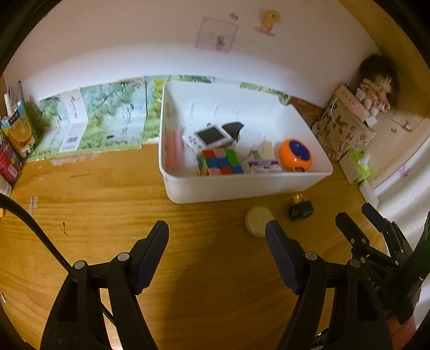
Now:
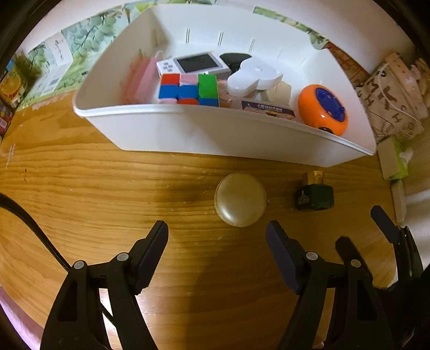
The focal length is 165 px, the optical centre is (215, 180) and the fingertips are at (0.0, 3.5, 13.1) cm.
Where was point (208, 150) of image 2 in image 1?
[236, 196]
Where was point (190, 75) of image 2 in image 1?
[216, 149]
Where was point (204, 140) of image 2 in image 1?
[237, 191]
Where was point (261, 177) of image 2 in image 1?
[269, 206]
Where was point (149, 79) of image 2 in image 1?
[180, 149]
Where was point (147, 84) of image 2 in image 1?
[180, 154]
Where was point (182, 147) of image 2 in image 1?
[220, 197]
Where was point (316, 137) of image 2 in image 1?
[295, 177]
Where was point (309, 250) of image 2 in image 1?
[308, 250]
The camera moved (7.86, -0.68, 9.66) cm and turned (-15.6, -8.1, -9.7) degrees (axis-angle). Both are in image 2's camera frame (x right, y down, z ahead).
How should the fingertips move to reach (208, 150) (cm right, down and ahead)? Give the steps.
Match in image 1: (236, 196)
Lens distortion: small
Corrected for the turn = (236, 196) rotated by (15.6, 8.1, 9.7) degrees = (261, 156)
Disparity in x = 261 - 208 = 53 px
Pixels from centre = 261 - 215 = 46 px
Depth = (focal length * move right - pixels from centre * move ahead) / disparity = (165 * 7.86 - 46 * 9.66) / 53 = (1296.9 - 444.36) / 53 = 852.54 / 53 = 16.1 cm
Right of the camera = (x - centre x) * depth / focal length = (208 - 215) * 16.1 / 165 = -0.7 cm
Down from the camera = (y - centre y) * depth / focal length = (150 - 180) * 16.1 / 165 = -2.9 cm
Offset = (right, down, depth) - fingertips = (-0.7, -2.9, 16.1) - (0.0, 3.5, 13.1) = (-0.7, -6.4, 3.0) cm
Between the fingers? no
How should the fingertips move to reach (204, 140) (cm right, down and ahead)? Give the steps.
Match in image 1: (237, 191)
Lens distortion: small
Corrected for the turn = (237, 191) rotated by (15.6, 8.1, 9.7) degrees = (264, 151)
Disparity in x = 264 - 204 = 60 px
Pixels from centre = 264 - 215 = 49 px
Depth = (focal length * move right - pixels from centre * move ahead) / disparity = (165 * 7.86 - 49 * 9.66) / 60 = (1296.9 - 473.34) / 60 = 823.56 / 60 = 13.7 cm
Right of the camera = (x - centre x) * depth / focal length = (204 - 215) * 13.7 / 165 = -0.9 cm
Down from the camera = (y - centre y) * depth / focal length = (140 - 180) * 13.7 / 165 = -3.3 cm
Offset = (right, down, depth) - fingertips = (-0.9, -3.3, 13.7) - (0.0, 3.5, 13.1) = (-0.9, -6.8, 0.6) cm
Between the fingers? no
